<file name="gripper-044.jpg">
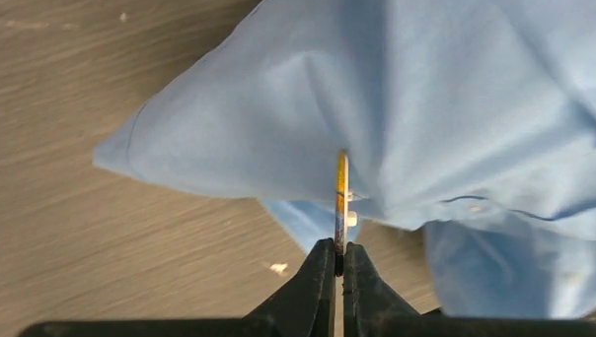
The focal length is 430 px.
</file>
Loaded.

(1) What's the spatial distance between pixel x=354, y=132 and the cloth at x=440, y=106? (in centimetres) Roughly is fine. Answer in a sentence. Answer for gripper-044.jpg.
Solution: Measured in 3D, the distance from pixel x=354, y=132 to the cloth at x=440, y=106 is 3 centimetres.
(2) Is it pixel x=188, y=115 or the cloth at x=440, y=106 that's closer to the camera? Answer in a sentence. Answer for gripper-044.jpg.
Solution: Looking at pixel x=188, y=115 and the cloth at x=440, y=106, the camera sits closer to the cloth at x=440, y=106.
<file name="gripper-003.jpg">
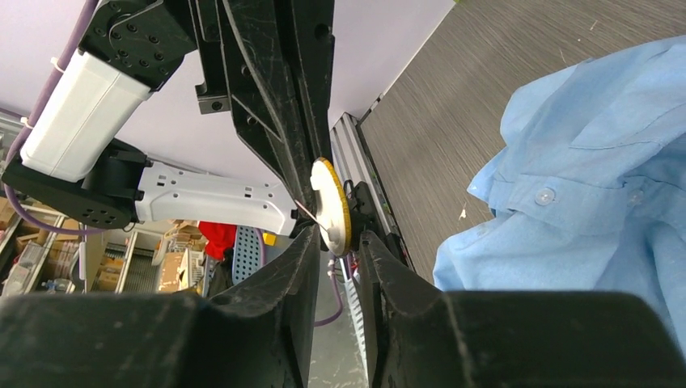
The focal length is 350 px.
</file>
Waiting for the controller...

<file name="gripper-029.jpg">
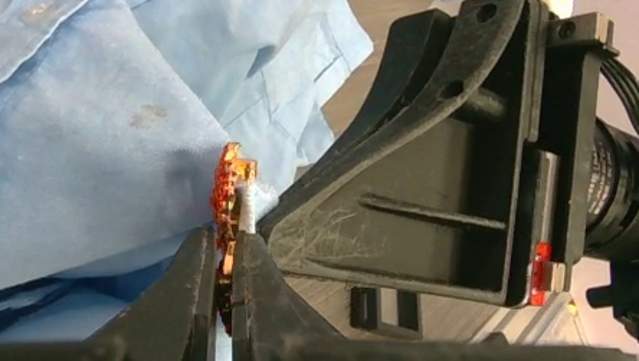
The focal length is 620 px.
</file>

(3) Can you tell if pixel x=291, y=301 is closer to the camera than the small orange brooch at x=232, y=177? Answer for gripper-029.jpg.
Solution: yes
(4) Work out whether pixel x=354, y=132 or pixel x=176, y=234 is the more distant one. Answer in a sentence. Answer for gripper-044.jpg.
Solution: Seen from the camera, of pixel x=354, y=132 and pixel x=176, y=234 the further one is pixel x=176, y=234.
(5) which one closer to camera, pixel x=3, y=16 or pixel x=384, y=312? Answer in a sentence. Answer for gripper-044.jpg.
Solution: In the comparison between pixel x=3, y=16 and pixel x=384, y=312, the closer to the camera is pixel x=384, y=312.
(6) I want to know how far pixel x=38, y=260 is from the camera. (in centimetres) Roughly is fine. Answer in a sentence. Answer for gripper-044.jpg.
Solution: Along the camera's viewing axis, pixel x=38, y=260 is 28 centimetres out.
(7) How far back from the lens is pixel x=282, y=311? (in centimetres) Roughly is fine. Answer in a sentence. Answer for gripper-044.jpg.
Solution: From the look of it, pixel x=282, y=311 is 8 centimetres from the camera.
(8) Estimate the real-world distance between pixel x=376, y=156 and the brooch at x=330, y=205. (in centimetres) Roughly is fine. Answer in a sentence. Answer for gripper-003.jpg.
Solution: distance from pixel x=376, y=156 to the brooch at x=330, y=205 is roughly 50 centimetres
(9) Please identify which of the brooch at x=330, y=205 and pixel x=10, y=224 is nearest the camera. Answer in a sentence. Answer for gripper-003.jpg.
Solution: In the depth comparison of the brooch at x=330, y=205 and pixel x=10, y=224, the closer one is the brooch at x=330, y=205.
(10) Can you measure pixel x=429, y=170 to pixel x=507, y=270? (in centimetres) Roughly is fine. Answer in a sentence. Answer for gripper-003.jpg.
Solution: The distance separating pixel x=429, y=170 and pixel x=507, y=270 is roughly 27 centimetres.
